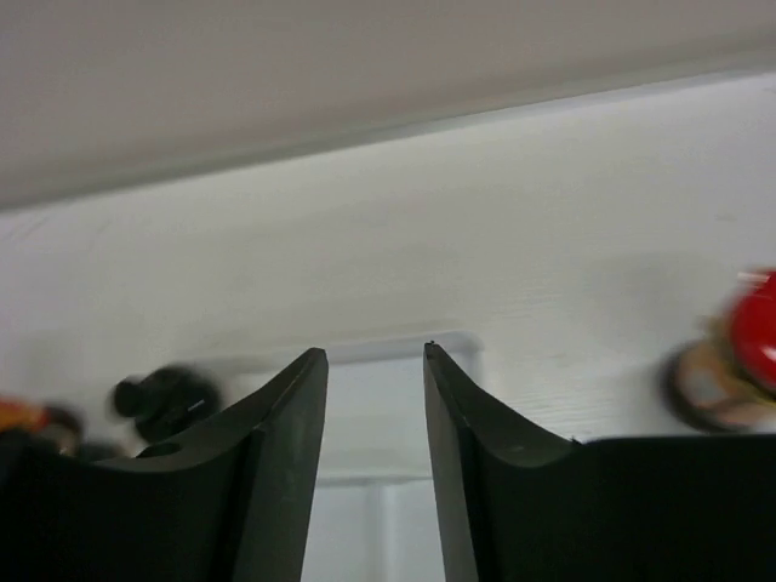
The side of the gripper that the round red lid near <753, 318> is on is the right.
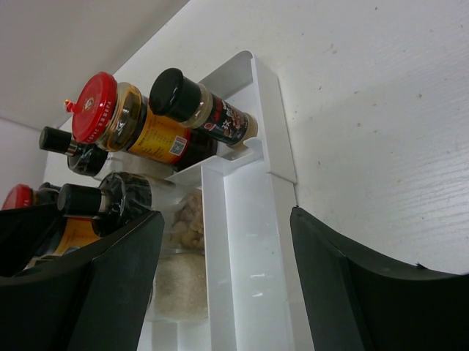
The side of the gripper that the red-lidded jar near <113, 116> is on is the left.
